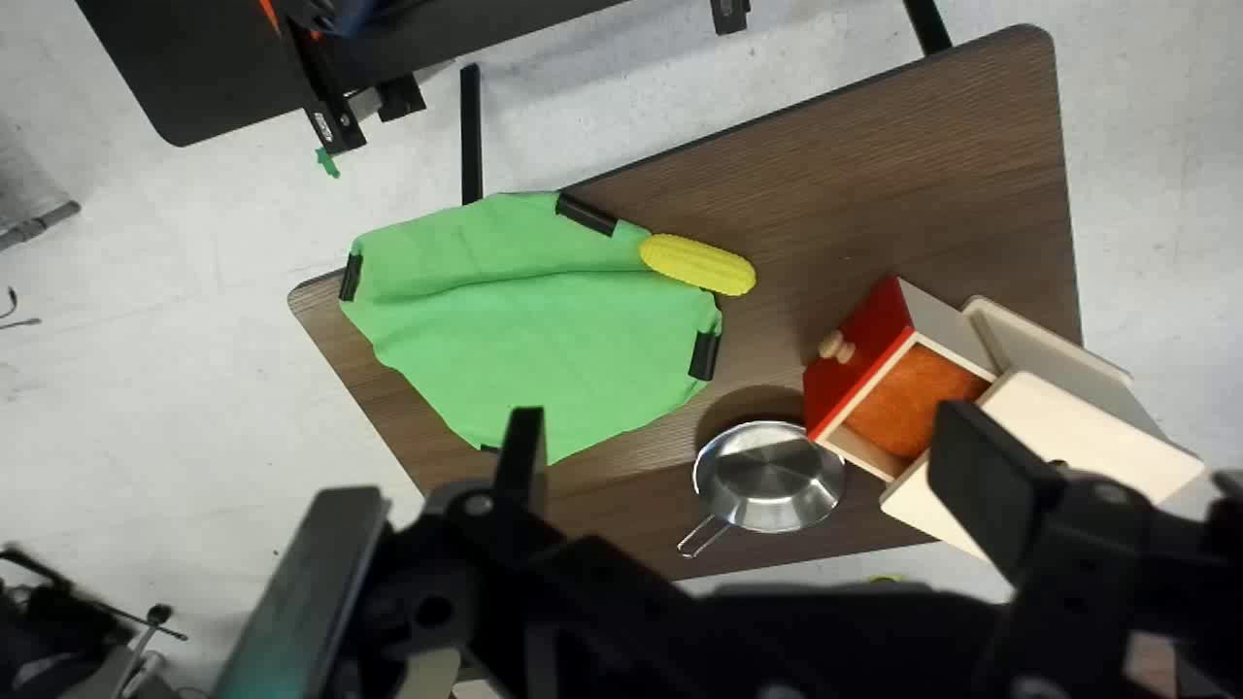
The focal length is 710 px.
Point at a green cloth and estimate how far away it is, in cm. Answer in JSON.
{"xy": [540, 335], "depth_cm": 63.2}
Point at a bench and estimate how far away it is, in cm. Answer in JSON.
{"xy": [922, 164], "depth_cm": 50.5}
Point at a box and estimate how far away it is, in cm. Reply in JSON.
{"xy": [1087, 436], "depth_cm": 39.8}
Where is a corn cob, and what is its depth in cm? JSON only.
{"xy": [697, 265], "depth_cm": 55.3}
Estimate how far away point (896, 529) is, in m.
0.702
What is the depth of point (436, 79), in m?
1.205
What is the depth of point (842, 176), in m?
0.519
